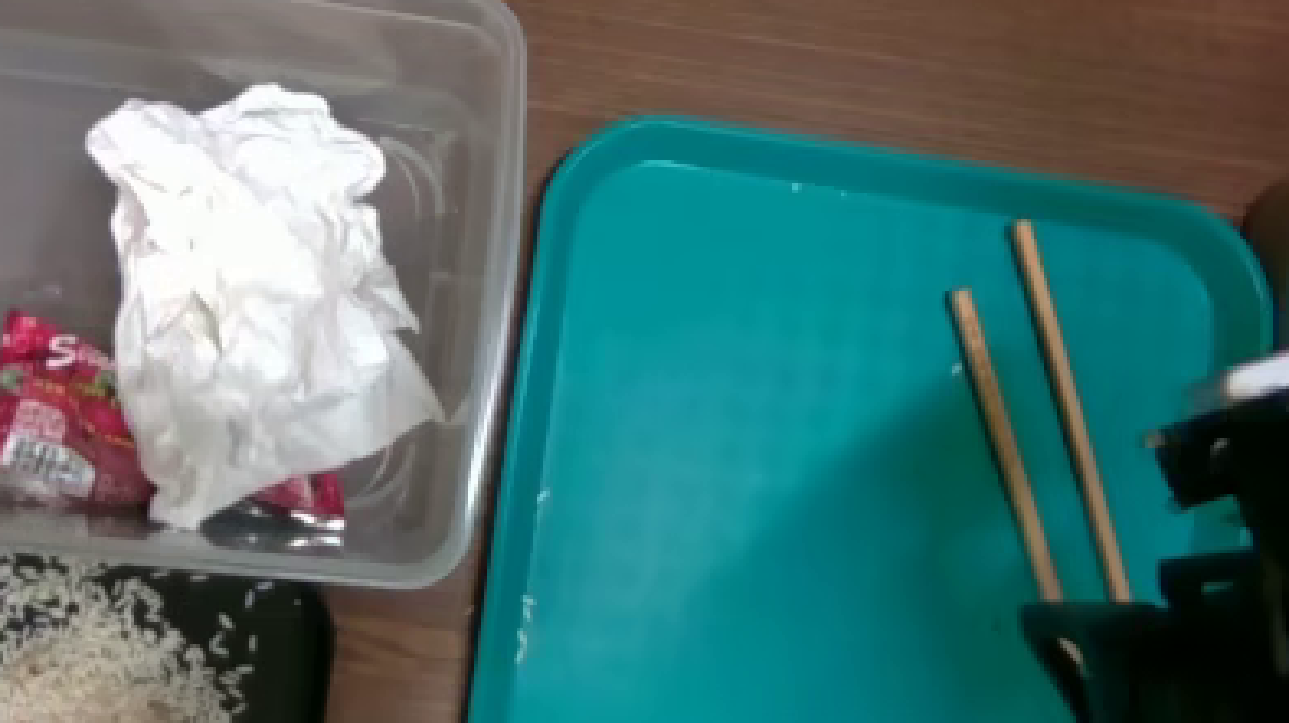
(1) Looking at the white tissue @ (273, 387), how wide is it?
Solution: 9.8 cm
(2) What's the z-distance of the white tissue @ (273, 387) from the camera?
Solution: 37.5 cm
